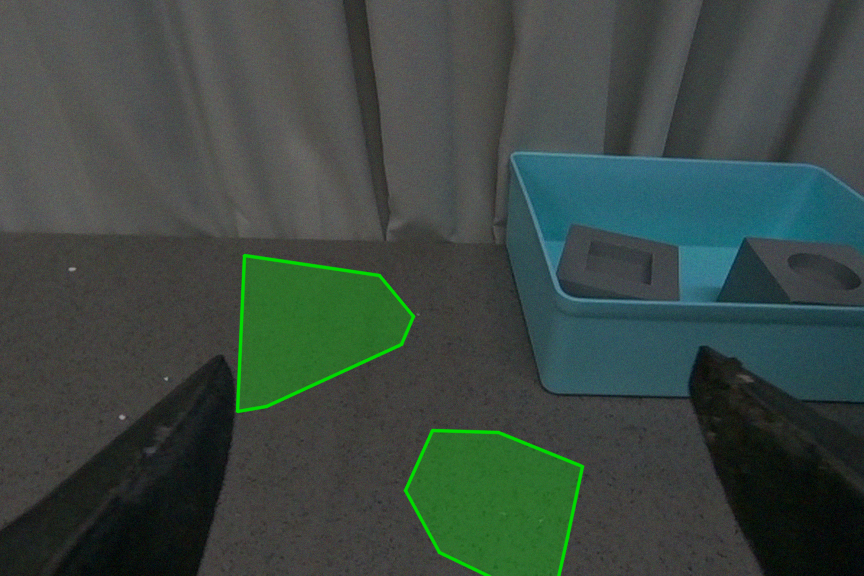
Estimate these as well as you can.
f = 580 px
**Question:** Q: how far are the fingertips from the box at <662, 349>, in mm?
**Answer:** 364

